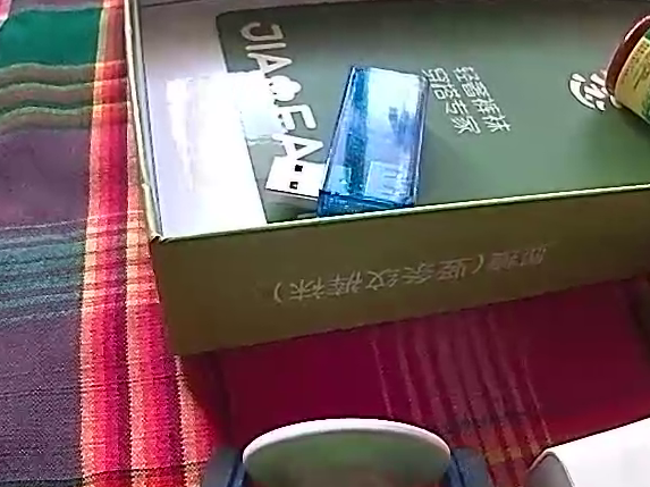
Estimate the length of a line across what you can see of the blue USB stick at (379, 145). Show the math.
Physical size ≈ 2.2 cm
Edge pixels: (331, 139), (422, 152)
Size in the image = √((422 - 331)² + (152 - 139)²) = 92 px
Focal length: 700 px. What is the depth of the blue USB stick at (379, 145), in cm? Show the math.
Depth = focal length × physical size / size in the image = 700 × 2.2 / 92 = 16.7 cm
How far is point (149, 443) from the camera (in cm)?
13.2
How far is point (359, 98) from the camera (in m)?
0.174
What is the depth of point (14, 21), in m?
0.215
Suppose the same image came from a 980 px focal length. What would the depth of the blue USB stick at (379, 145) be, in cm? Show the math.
Depth = focal length × physical size / size in the image = 980 × 2.2 / 92 = 23.4 cm
